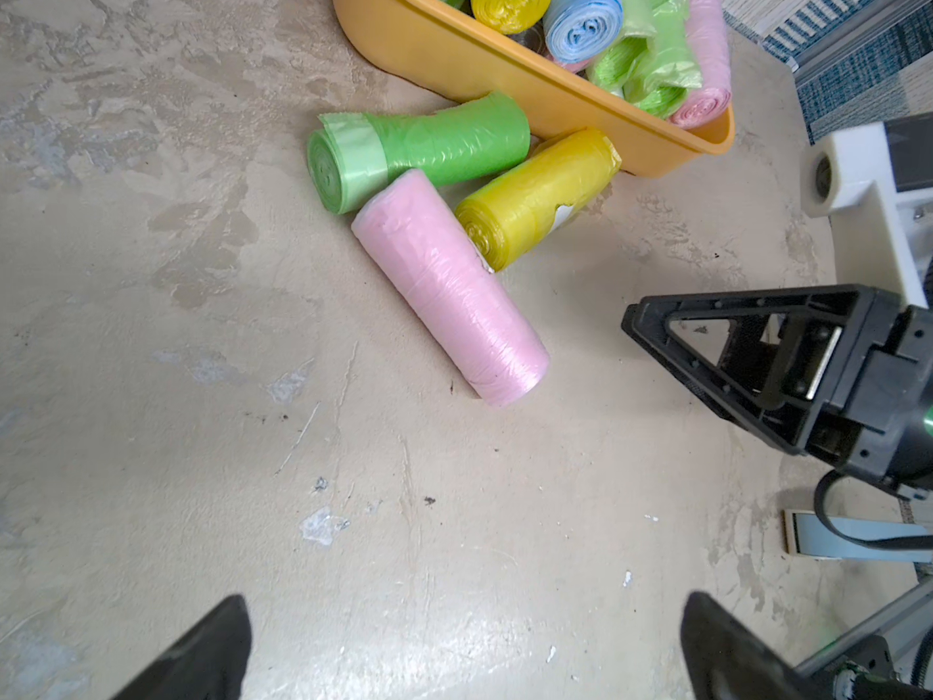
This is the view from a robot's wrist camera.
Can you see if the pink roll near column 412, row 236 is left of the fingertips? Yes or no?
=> Yes
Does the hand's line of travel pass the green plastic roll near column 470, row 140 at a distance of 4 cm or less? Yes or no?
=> No
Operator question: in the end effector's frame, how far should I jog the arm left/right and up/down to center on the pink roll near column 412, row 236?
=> Left 3.0 cm, up 3.6 cm
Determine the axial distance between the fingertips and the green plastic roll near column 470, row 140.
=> Around 24.0 cm
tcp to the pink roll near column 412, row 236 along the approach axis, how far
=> Around 17.9 cm
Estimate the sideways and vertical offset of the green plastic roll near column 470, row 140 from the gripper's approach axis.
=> Right 0.1 cm, up 7.9 cm
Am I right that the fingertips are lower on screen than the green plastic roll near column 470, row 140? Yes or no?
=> Yes
